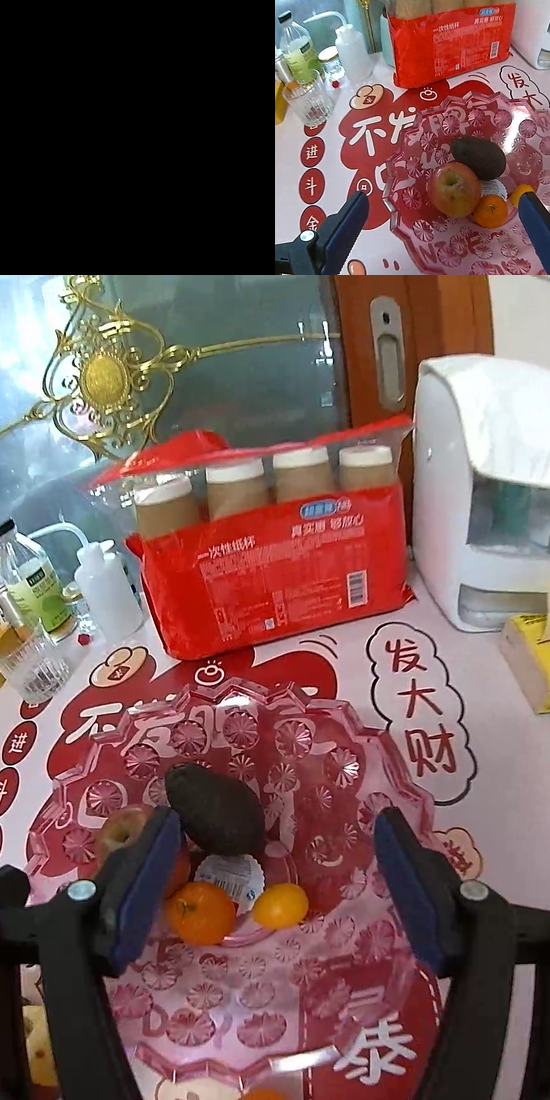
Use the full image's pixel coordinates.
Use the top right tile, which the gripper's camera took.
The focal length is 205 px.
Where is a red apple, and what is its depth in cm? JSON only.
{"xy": [454, 193], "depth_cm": 22.1}
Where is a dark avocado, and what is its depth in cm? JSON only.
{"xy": [479, 158], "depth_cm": 26.2}
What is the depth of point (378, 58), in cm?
46.9
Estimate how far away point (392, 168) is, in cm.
23.5
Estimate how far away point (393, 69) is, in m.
0.441
